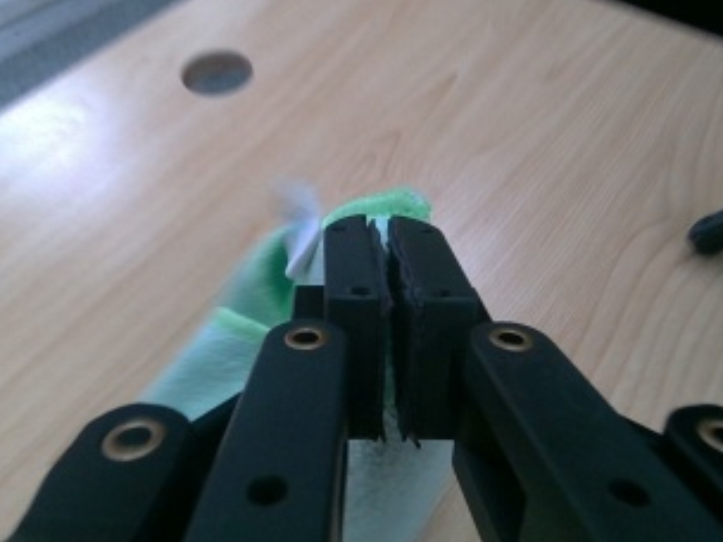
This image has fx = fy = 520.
In the real scene, the green cloth seen at [236, 329] and the spot at [5, 495] are separated by 11.3 cm, point to point.
The camera is separated from the spot at [319, 172] by 29.7 cm.
The spot at [429, 67] sits 34.7 cm from the camera.
The green cloth seen at [236, 329] is at a depth of 23.9 cm.
